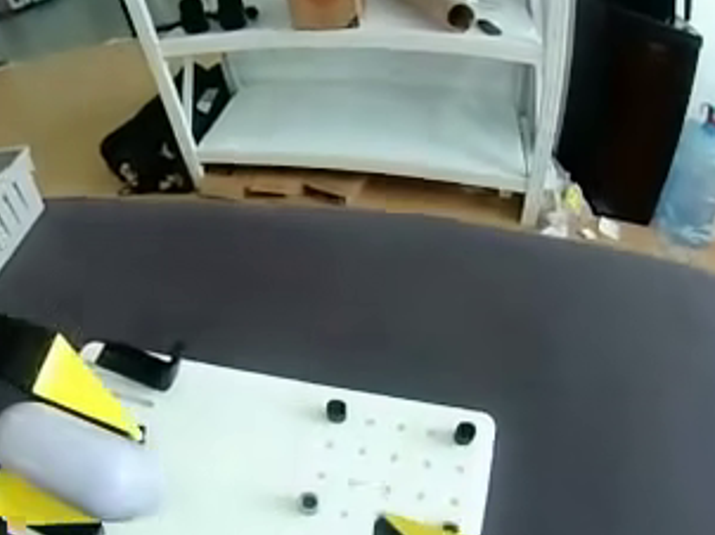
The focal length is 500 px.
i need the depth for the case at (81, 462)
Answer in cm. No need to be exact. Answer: 10
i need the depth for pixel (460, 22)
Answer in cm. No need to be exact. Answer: 117
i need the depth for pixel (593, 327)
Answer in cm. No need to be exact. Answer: 35
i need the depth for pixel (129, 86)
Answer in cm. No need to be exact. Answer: 241
